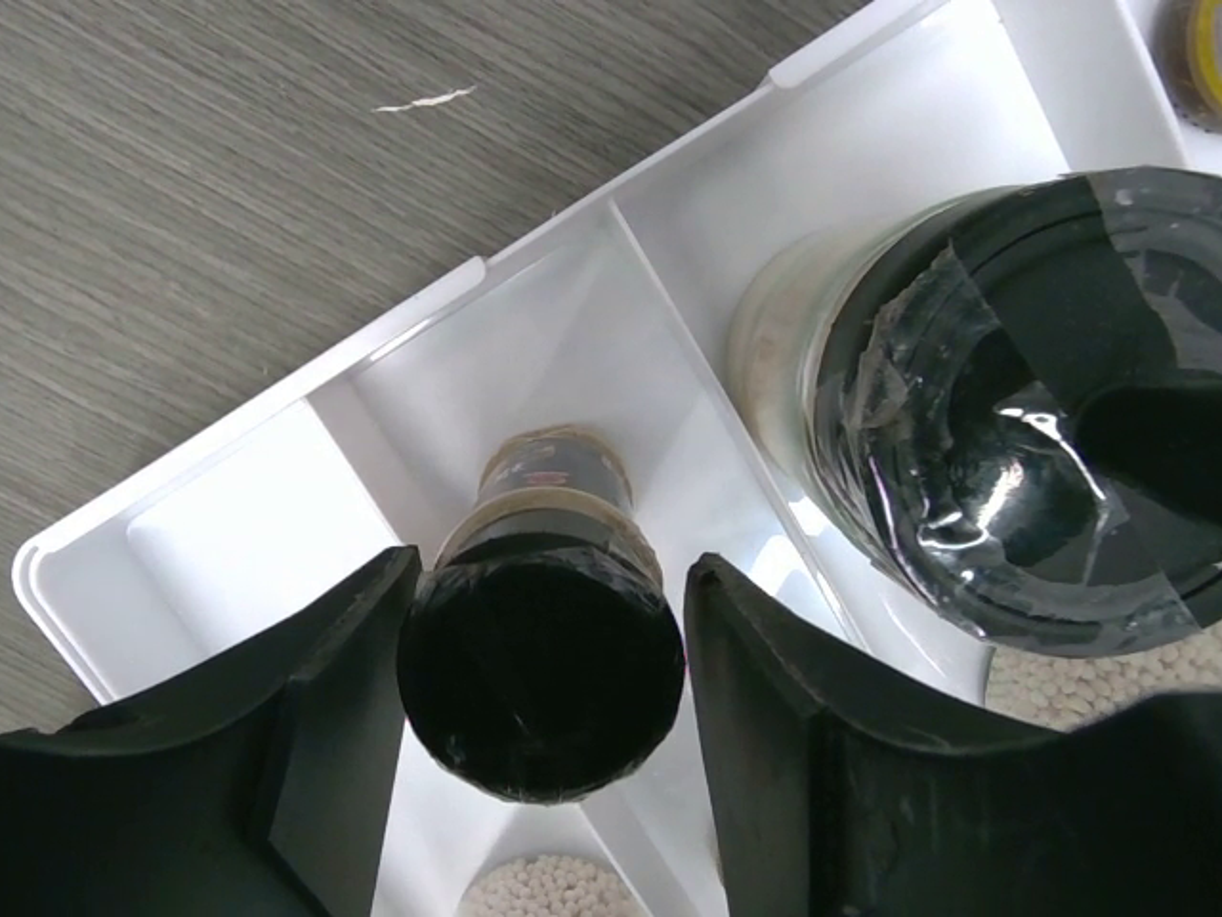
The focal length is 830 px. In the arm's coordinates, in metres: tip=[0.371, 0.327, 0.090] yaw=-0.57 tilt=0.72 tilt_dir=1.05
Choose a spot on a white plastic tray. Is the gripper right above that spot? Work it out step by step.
White plastic tray: pixel (951, 96)
Going straight down, the gripper lands at: (546, 568)
Gap right in the image: about 0.094 m
Gap up in the image: about 0.098 m
Image right, in the arm's axes = (cos(yaw), sin(yaw)) = (cos(-0.57), sin(-0.57)) = (0.842, -0.540)
Image up, in the arm's axes = (-sin(yaw), cos(yaw)) = (0.540, 0.842)
Move = gap right * image right + gap up * image up = 0.094 * (0.842, -0.540) + 0.098 * (0.540, 0.842) = (0.132, 0.032) m
Goal = tip + move = (0.371, 0.327) + (0.132, 0.032) = (0.503, 0.359) m
Length of the move = sqrt(0.132^2 + 0.032^2) = 0.136 m
Lined up (within 0.02 m)? 0.136 >= 0.02, so no
